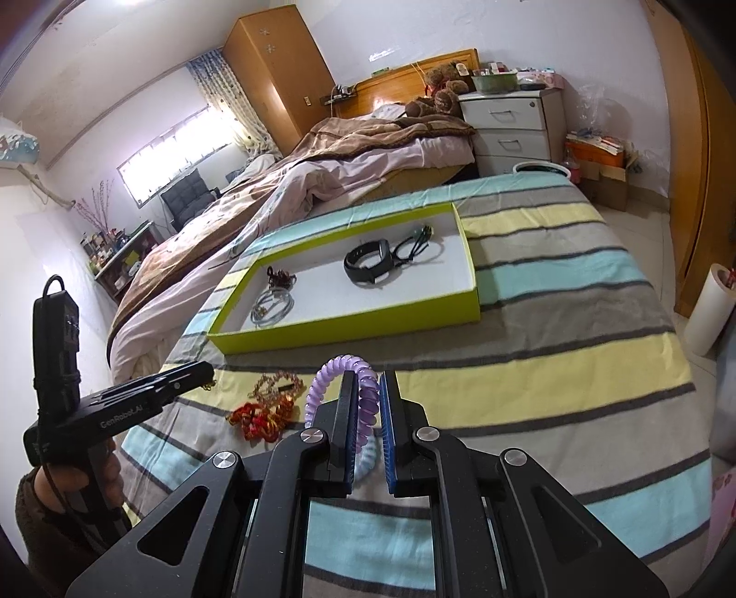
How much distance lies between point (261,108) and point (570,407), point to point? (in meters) 3.061 meters.
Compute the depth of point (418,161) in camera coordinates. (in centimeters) 98.0 centimeters.
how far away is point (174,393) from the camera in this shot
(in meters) 0.170 meters.
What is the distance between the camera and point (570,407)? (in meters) 0.132 meters.
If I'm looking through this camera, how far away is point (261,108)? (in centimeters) 212.9 centimeters.
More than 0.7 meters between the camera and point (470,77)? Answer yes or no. Yes.
